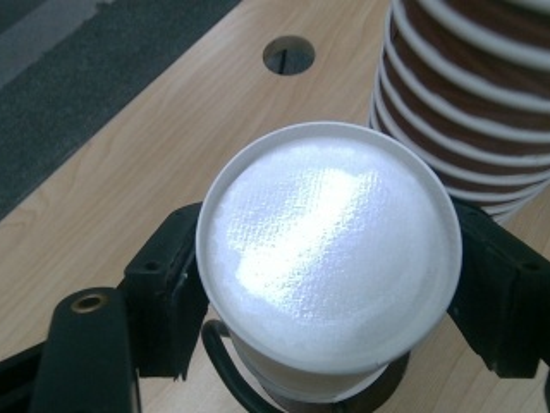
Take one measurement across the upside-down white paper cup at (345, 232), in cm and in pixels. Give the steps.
True size ≈ 5.5 cm
Edges: (232, 331), (426, 163)
Size in the image = √((426 − 232)² + (331 − 163)²) = 257 px
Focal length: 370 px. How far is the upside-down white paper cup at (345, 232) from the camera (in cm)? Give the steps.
Depth = focal length × true size / size in the image = 370 × 5.5 / 257 = 7.9 cm
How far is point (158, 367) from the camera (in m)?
0.07
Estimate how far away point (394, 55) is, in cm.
13.0
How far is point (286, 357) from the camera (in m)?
0.07
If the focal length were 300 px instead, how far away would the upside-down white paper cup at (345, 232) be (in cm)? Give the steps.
Depth = focal length × true size / size in the image = 300 × 5.5 / 257 = 6.4 cm
